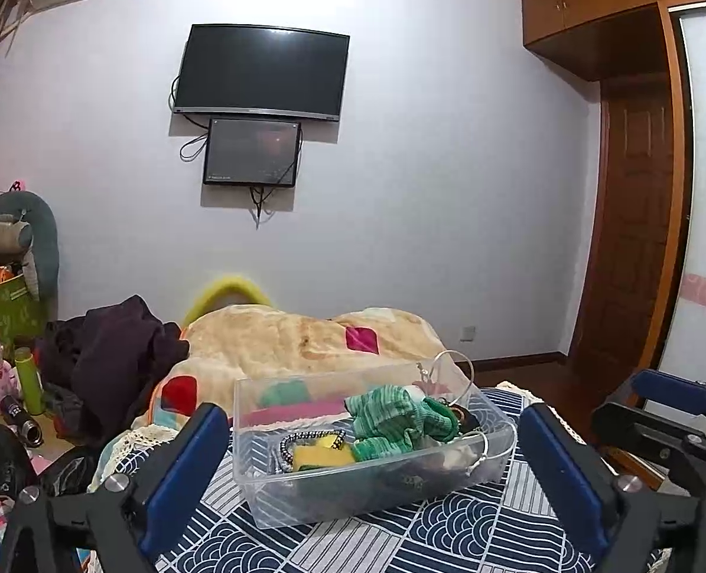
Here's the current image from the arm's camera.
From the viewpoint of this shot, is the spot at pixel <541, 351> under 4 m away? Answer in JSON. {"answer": true}
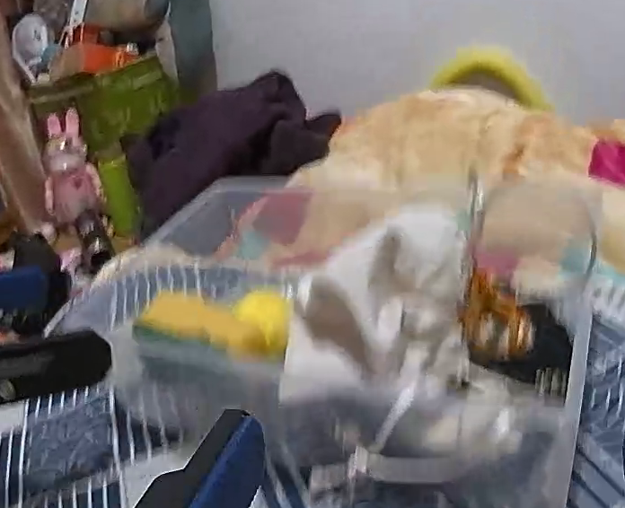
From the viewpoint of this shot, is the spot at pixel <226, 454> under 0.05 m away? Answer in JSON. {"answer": false}
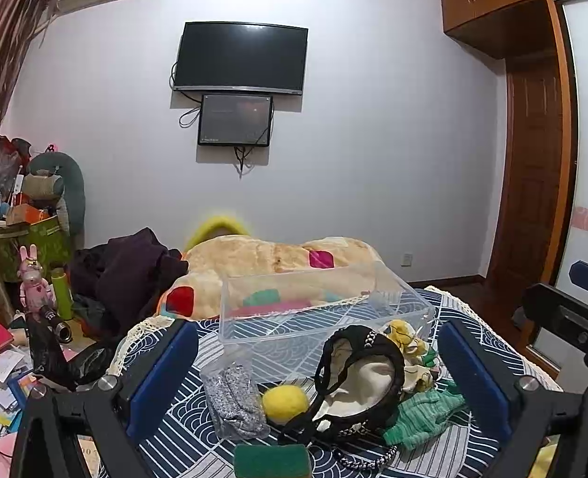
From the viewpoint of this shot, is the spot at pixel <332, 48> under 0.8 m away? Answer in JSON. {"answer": false}
